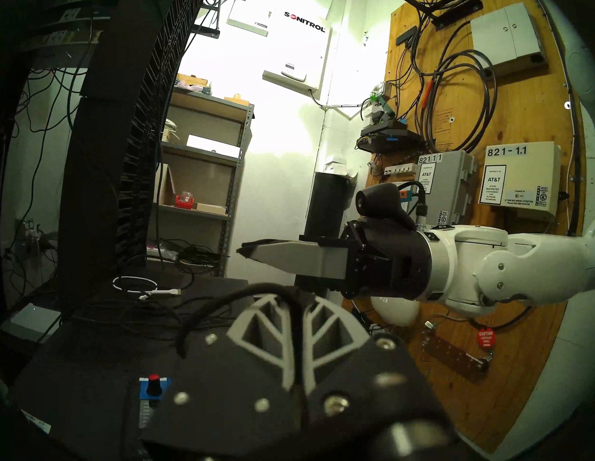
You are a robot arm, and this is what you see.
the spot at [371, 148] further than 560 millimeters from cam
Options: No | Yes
Yes
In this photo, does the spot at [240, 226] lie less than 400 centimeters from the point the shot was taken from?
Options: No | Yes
Yes
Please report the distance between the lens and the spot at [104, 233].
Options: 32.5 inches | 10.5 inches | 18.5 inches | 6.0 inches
18.5 inches
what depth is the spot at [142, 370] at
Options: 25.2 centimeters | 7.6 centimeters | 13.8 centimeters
25.2 centimeters
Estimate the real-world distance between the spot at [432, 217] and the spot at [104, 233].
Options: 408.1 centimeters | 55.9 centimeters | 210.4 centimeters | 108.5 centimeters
108.5 centimeters
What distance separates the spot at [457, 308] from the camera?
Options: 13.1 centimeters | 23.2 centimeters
23.2 centimeters
